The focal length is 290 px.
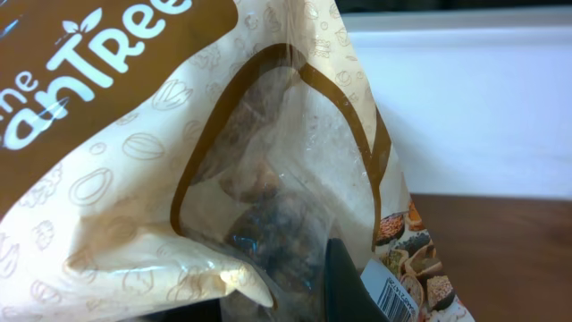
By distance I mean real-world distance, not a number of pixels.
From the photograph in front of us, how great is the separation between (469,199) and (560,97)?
26.4cm

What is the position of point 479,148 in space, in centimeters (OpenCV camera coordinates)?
(37.2, -2.0, 54.5)

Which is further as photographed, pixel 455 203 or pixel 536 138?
pixel 455 203

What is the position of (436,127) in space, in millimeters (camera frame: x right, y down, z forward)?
(273, -57, 514)

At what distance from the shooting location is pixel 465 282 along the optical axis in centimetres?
52.5

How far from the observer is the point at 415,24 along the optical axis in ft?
1.313

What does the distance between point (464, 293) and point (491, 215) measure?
194 millimetres

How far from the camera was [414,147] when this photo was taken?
0.556 meters

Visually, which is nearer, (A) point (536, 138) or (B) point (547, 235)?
(A) point (536, 138)

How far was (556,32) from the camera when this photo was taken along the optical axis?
0.382 metres

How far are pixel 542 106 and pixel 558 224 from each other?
0.929 feet

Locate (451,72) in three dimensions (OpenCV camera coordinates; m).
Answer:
(0.254, -0.132, 0.433)

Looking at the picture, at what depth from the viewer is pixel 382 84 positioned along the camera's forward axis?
46.0cm

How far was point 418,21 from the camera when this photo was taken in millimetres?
401

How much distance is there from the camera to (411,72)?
44.0 centimetres

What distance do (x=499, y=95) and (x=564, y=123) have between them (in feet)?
0.462

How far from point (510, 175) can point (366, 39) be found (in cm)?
44.5

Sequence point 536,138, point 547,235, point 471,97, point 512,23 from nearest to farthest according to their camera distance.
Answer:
point 512,23, point 471,97, point 536,138, point 547,235

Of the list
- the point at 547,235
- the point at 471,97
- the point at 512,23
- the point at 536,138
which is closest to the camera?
the point at 512,23

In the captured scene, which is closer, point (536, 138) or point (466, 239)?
point (536, 138)

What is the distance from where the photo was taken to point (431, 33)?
39.9 centimetres

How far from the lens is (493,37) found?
1.287 feet

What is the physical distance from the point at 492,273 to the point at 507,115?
0.288 meters
